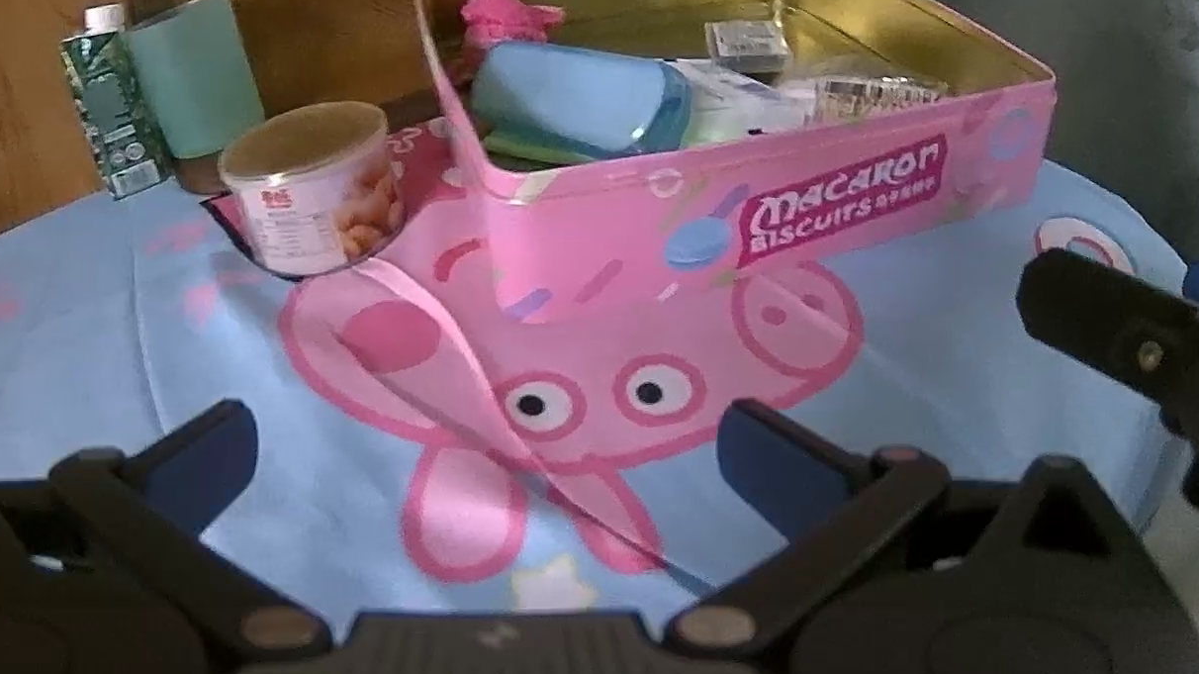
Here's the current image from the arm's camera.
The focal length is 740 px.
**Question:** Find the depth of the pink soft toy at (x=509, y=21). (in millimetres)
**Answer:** roughly 456 mm

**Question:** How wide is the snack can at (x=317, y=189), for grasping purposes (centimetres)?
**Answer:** roughly 7.8 cm

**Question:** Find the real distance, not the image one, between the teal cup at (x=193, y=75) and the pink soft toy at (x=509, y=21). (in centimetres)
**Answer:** roughly 21.9 cm

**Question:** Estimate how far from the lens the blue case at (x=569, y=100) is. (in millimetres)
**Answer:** roughly 363 mm

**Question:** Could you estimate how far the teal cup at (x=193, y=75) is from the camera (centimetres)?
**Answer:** roughly 46.7 cm

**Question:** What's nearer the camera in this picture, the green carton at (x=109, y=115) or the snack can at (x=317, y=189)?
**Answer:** the snack can

